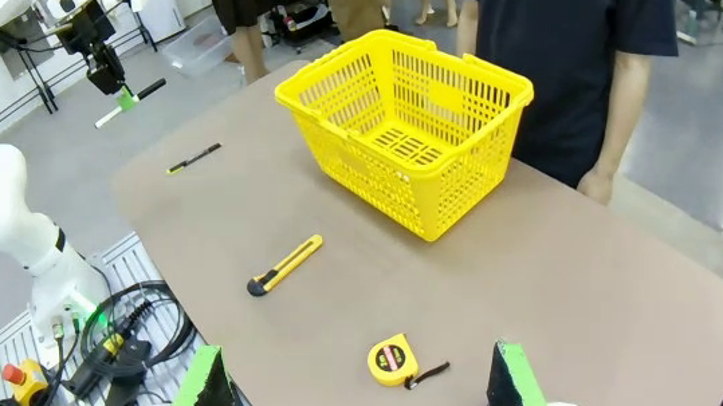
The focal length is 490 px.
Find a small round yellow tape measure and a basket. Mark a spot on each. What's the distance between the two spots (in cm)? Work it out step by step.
Small round yellow tape measure: at (395, 365), depth ≈ 59.5 cm
Basket: at (409, 123), depth ≈ 93.0 cm
Difference across the image ≈ 36.7 cm
Depth difference = 93.0 - 59.5 = 33.5 cm
Straight-line distance = √(difference across the image² + depth difference²) = √(36.7² + 33.5²) = 49.7 cm
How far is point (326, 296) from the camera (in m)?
0.713
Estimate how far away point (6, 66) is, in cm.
332.5
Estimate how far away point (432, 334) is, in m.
0.637
